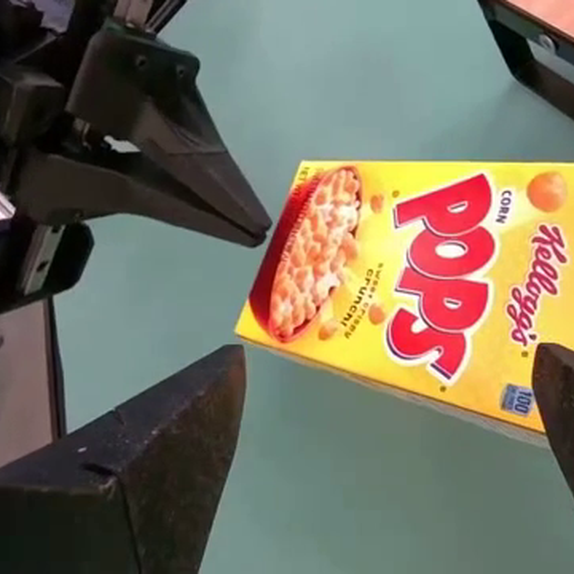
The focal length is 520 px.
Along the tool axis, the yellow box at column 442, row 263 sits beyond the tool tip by 2.0 inches.
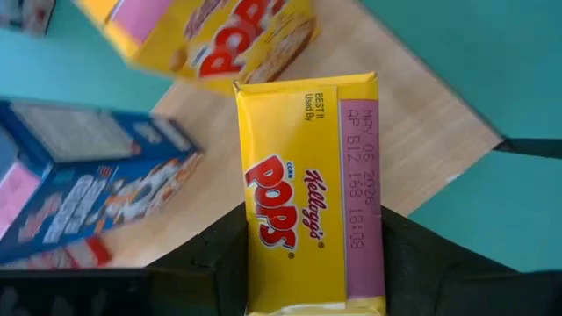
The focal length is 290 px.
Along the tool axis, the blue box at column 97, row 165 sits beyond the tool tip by 1.1 inches.
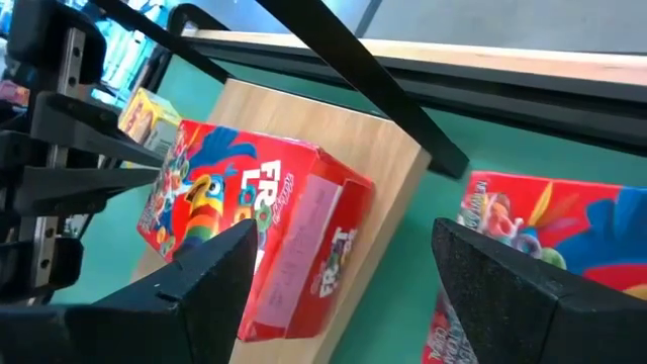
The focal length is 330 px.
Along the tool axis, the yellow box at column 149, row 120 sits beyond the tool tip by 11.3 inches.
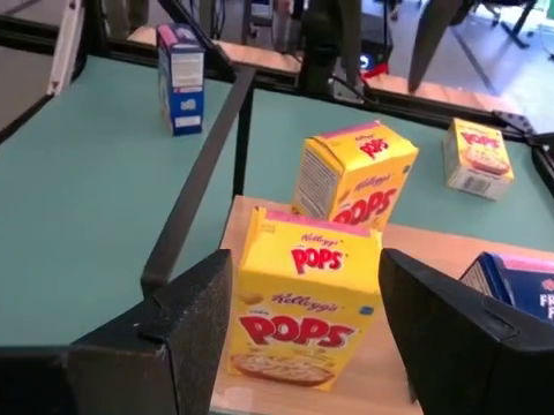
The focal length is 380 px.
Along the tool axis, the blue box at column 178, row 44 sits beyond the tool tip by 14.6 inches.
